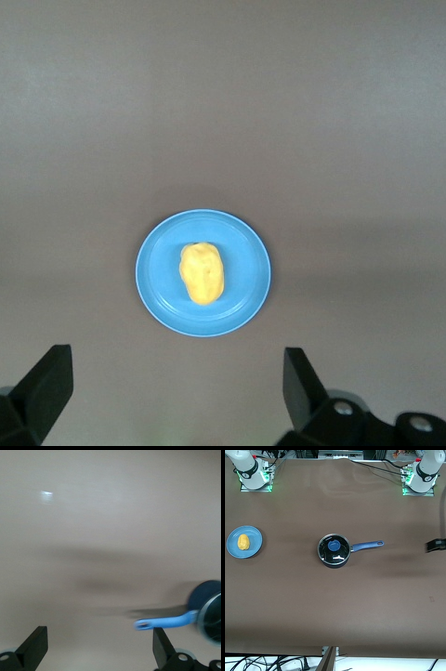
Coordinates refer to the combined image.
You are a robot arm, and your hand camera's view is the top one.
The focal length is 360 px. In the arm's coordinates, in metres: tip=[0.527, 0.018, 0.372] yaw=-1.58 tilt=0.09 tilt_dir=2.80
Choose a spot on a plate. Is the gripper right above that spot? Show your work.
Plate: pixel (157, 280)
Spot straight below the gripper: (202, 216)
Error right in the image ≈ -0.068 m
Error up in the image ≈ -0.098 m
Image right, in the arm's axes = (cos(yaw), sin(yaw)) = (cos(-1.58), sin(-1.58)) = (-0.009, -1.000)
Image up, in the arm's axes = (-sin(yaw), cos(yaw)) = (1.000, -0.009)
Move = error right × image right + error up × image up = -0.068 × (-0.009, -1.000) + (-0.098) × (1.000, -0.009) = (-0.097, 0.069) m
Goal = tip + move = (0.527, 0.018) + (-0.097, 0.069) = (0.430, 0.087) m
Distance to move = √((-0.097)² + 0.069²) = 0.119 m
Lined up (within 0.02 m)? 0.119 ≥ 0.02, so no
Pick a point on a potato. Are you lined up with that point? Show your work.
Potato: pixel (203, 273)
Spot straight below the gripper: (202, 216)
Error right in the image ≈ 0.002 m
Error up in the image ≈ -0.072 m
Image right, in the arm's axes = (cos(yaw), sin(yaw)) = (cos(-1.58), sin(-1.58)) = (-0.009, -1.000)
Image up, in the arm's axes = (-sin(yaw), cos(yaw)) = (1.000, -0.009)
Move = error right × image right + error up × image up = 0.002 × (-0.009, -1.000) + (-0.072) × (1.000, -0.009) = (-0.072, -0.001) m
Goal = tip + move = (0.527, 0.018) + (-0.072, -0.001) = (0.455, 0.017) m
Distance to move = √((-0.072)² + (-0.001)²) = 0.072 m
Lined up (within 0.02 m)? 0.072 ≥ 0.02, so no
